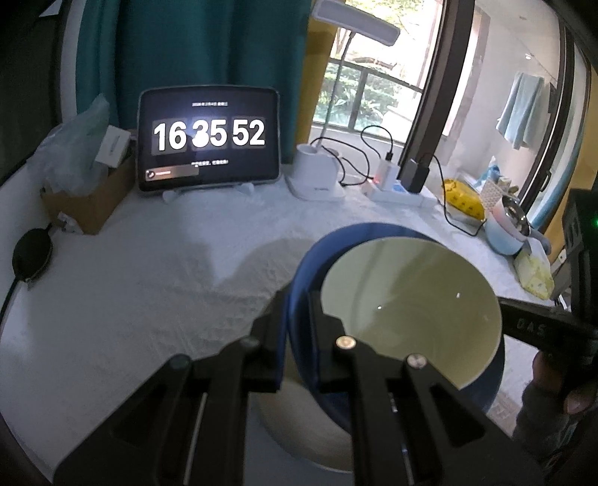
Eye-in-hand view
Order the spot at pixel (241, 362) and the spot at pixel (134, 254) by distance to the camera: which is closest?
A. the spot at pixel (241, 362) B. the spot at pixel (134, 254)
A

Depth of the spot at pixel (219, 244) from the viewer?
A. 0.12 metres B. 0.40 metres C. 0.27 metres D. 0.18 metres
C

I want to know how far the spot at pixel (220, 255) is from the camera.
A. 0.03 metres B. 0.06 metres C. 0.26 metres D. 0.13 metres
C

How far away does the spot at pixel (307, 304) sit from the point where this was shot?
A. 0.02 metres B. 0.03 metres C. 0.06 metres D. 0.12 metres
D

